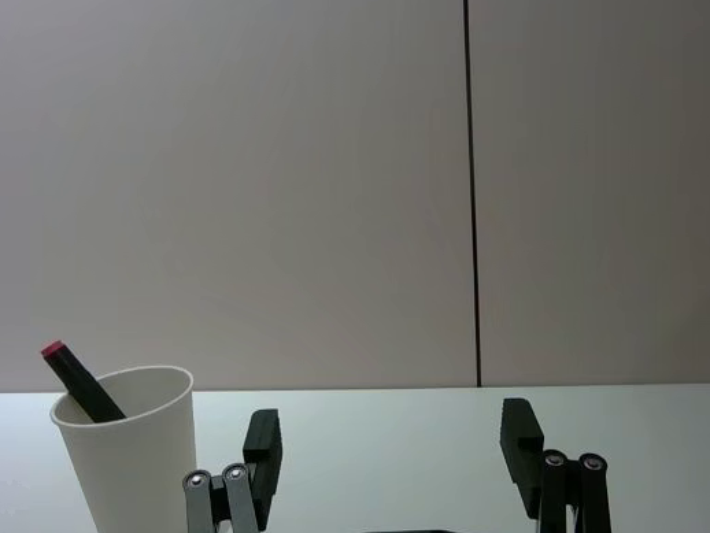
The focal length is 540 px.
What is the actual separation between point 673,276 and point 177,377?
0.457 meters

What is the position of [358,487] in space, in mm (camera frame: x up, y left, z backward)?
(-177, -3, -433)

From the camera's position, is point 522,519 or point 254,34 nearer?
point 522,519

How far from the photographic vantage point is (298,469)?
1.513 ft

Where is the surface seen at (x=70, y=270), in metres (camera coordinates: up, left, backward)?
(-0.004, 0.313, -0.607)

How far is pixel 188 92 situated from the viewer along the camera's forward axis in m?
0.539

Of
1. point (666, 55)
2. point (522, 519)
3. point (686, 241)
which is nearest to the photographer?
point (522, 519)

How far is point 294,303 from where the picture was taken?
1.908 feet

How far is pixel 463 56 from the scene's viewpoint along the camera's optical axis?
48.9 centimetres

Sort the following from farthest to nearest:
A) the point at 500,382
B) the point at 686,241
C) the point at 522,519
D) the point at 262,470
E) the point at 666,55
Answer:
the point at 500,382, the point at 686,241, the point at 666,55, the point at 522,519, the point at 262,470

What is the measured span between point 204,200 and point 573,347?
0.410 m

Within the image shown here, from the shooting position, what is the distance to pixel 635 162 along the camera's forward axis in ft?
1.596

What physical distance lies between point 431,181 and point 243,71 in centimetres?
21.1

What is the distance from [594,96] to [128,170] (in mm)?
464

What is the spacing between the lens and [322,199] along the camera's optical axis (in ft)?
1.796

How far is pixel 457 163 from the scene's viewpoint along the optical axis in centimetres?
51.6

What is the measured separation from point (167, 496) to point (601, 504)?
0.294m

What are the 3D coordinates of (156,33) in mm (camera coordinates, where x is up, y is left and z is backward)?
(226, 192, -527)

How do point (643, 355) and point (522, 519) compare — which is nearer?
point (522, 519)

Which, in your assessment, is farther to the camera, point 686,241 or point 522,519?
point 686,241

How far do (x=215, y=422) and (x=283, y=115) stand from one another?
0.311 meters

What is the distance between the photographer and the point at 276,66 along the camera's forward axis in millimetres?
520

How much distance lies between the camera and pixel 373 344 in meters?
0.580
